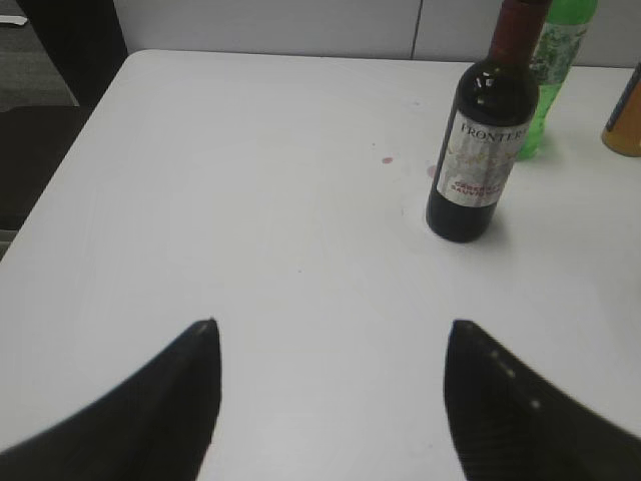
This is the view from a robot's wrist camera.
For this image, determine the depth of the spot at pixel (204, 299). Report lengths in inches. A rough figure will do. approximately 16 in
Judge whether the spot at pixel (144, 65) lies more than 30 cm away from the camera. yes
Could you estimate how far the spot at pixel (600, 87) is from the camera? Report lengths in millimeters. approximately 652 mm
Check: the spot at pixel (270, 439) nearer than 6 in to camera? no
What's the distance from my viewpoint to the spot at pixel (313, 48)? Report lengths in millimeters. approximately 692 mm
